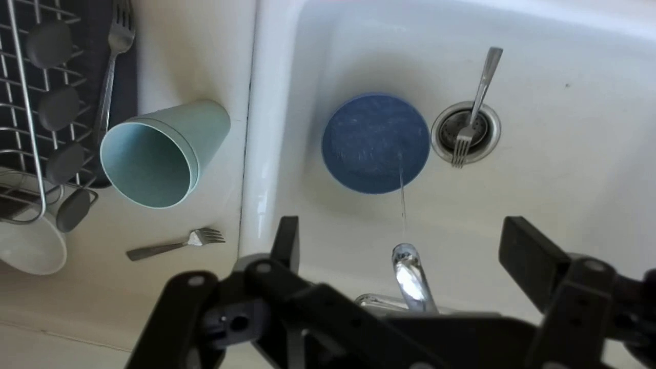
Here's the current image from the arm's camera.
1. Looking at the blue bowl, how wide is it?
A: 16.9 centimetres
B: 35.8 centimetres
A
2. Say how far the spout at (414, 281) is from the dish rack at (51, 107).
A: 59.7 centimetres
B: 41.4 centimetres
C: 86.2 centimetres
B
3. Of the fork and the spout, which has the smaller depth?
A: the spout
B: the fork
A
